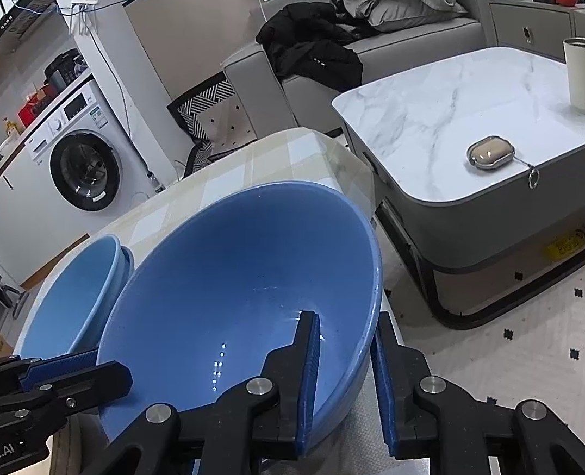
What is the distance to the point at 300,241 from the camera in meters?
0.204

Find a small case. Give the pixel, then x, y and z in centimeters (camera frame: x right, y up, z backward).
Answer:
(490,153), at (29.3, 12.9, -42.6)

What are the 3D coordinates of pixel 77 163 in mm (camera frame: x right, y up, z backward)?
(-1420, 468, -1807)

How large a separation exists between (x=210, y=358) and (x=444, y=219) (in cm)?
38.6

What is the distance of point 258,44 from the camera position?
4.709ft

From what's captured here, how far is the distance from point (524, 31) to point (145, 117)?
192.5 cm

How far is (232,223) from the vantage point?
224 mm

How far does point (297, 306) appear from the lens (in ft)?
0.675

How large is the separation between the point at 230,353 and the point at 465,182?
40.6 centimetres

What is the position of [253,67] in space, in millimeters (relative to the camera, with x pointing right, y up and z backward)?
(-200, 764, -1370)

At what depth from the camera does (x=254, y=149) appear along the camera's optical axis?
0.599 metres

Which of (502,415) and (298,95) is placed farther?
(298,95)

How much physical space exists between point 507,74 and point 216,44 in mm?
1923

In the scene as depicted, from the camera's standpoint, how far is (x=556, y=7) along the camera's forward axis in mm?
608

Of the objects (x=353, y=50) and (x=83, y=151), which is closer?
(x=353, y=50)

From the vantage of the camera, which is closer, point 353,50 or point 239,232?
point 239,232

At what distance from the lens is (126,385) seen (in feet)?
0.511

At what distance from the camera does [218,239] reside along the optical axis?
0.741 feet

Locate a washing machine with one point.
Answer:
[82,158]
